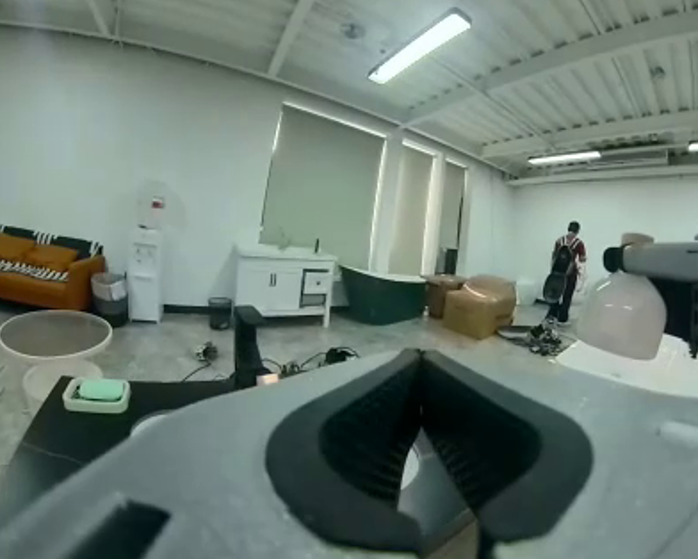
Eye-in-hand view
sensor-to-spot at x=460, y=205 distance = 4.54 metres.
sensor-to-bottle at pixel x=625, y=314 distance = 0.15 metres.
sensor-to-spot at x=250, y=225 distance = 3.12 metres.
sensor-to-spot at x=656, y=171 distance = 2.18 metres.
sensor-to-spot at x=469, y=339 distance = 2.98 metres.
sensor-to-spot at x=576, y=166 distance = 3.48 metres.
